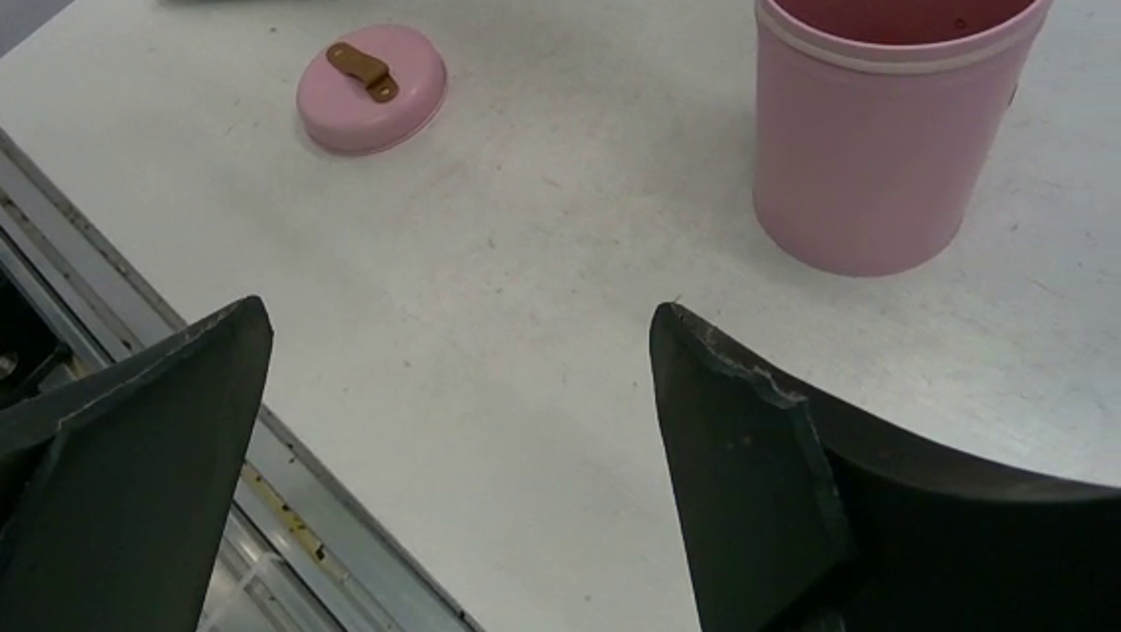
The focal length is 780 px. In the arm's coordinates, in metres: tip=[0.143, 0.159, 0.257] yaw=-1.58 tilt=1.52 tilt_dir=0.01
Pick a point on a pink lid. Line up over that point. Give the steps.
Pink lid: at (373, 85)
Going straight down, the gripper lands at: (621, 589)
Error right in the image ≈ -0.134 m
Error up in the image ≈ 0.314 m
Image right, in the arm's axes = (cos(yaw), sin(yaw)) = (cos(-1.58), sin(-1.58)) = (-0.009, -1.000)
Image up, in the arm's axes = (-sin(yaw), cos(yaw)) = (1.000, -0.009)
Move = error right × image right + error up × image up = -0.134 × (-0.009, -1.000) + 0.314 × (1.000, -0.009) = (0.315, 0.131) m
New position = tip + move = (0.143, 0.159) + (0.315, 0.131) = (0.458, 0.290) m
Length of the move = √(0.315² + 0.131²) = 0.341 m
Lined up to begin with (within 0.02 m)? 0.341 ≥ 0.02, so no
